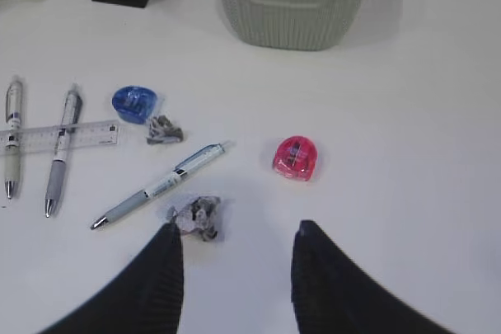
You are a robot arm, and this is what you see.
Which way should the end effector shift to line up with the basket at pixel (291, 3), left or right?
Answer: right
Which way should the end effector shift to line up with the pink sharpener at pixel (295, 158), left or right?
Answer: right
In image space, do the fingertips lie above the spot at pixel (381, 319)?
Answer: yes
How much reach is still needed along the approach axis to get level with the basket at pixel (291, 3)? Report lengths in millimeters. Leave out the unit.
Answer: 299
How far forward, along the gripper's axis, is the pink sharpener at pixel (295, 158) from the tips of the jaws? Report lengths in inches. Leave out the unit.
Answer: 9.0
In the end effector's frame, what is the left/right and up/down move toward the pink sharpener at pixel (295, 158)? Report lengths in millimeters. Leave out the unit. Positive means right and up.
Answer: [59, -86]
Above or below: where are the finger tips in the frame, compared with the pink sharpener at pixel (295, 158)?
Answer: below
